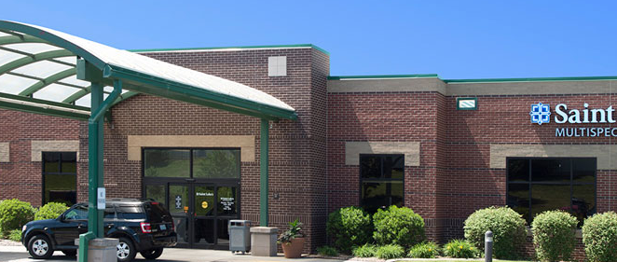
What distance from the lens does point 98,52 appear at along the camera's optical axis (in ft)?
51.2

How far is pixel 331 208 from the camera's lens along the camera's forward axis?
2344cm

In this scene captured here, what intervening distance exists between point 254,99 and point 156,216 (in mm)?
3904

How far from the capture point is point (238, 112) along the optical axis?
21407 millimetres

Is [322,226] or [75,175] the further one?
[75,175]

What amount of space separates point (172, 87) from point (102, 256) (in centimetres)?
381

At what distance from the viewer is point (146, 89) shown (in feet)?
55.0

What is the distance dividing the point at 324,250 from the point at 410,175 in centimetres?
324

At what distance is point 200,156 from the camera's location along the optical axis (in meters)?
23.5

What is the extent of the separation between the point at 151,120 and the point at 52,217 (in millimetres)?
4320

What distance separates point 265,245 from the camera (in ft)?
70.2

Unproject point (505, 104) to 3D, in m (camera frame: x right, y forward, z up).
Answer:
(5.65, 22.85, 0.75)

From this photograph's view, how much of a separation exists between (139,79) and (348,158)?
362 inches

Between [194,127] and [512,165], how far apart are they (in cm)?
926

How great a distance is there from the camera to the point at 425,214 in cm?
2248

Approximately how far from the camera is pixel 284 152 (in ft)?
73.9

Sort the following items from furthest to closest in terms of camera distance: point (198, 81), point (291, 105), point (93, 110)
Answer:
1. point (291, 105)
2. point (198, 81)
3. point (93, 110)

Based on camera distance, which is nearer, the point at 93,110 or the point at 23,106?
the point at 93,110

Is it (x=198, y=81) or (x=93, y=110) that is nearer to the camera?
(x=93, y=110)

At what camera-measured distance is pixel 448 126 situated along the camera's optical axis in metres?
23.4

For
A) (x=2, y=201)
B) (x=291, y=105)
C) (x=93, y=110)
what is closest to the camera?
(x=93, y=110)

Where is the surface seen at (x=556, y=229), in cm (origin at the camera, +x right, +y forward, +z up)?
(663, 2119, -264)

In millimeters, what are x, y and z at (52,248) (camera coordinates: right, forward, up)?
(-6237, 19491, -2865)
